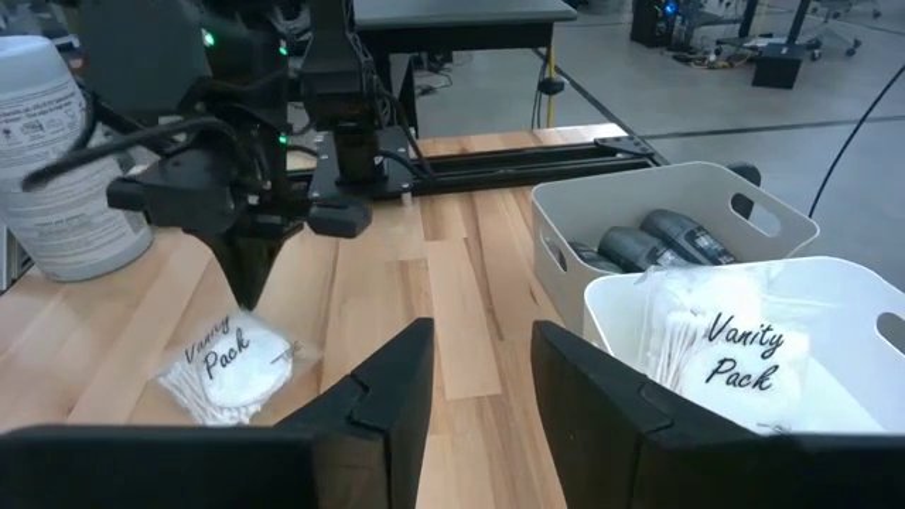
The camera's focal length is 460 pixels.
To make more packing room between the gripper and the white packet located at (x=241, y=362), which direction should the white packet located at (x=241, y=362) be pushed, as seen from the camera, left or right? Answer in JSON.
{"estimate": "left"}
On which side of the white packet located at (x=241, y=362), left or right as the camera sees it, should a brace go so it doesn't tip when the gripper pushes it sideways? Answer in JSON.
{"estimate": "left"}
